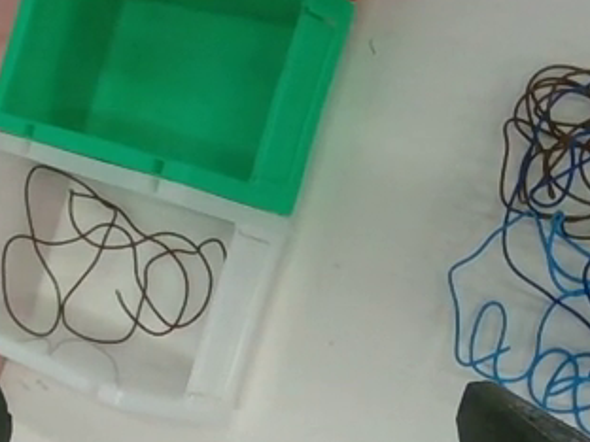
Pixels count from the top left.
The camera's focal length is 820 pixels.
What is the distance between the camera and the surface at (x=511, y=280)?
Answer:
It's roughly 42.7 centimeters from the lens.
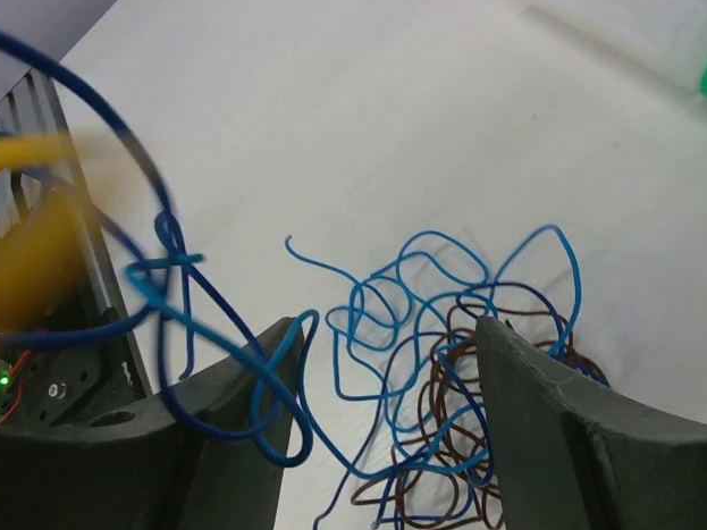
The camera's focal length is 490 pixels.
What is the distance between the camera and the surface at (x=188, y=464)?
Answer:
It's roughly 6.9 centimeters from the lens.
